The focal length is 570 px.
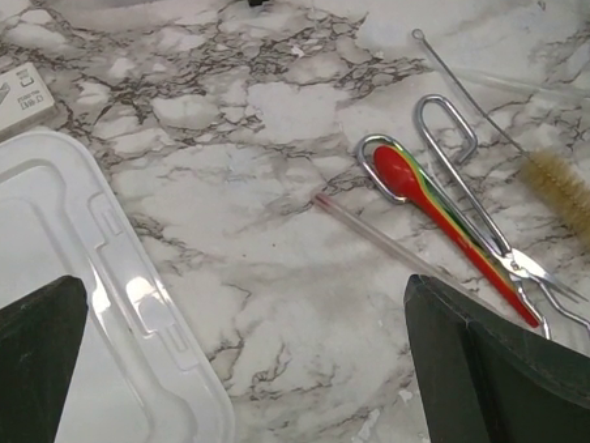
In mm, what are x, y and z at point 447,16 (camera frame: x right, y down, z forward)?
(104, -141, 390)

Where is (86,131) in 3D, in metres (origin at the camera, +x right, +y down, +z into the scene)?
(-0.124, -0.054, 0.331)

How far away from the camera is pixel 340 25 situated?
375 millimetres

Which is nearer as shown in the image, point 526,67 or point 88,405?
point 88,405

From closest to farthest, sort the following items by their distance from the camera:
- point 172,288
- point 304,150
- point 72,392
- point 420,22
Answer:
point 72,392 < point 172,288 < point 304,150 < point 420,22

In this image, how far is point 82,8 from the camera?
0.347 m

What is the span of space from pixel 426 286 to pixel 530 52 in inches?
12.63

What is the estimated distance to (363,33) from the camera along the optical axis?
376 millimetres

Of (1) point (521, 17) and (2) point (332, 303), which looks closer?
(2) point (332, 303)

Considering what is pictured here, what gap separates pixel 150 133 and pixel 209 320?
117 millimetres

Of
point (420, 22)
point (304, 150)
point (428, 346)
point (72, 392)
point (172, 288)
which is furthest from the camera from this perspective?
point (420, 22)

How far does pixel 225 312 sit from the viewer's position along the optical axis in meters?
0.322

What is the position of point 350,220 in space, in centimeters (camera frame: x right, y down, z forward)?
(3.3, -0.1, 34.5)

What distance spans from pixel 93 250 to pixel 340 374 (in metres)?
0.155

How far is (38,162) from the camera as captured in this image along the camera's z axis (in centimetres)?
31.0

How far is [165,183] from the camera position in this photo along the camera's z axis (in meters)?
0.332

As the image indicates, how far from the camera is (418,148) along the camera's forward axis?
1.199ft

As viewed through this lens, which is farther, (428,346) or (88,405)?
(88,405)

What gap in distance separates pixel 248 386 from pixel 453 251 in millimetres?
149

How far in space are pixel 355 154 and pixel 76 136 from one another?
170mm

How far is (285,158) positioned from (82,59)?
0.453 feet

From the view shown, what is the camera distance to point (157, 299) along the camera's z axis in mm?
306

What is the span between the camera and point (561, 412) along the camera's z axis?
0.240 ft
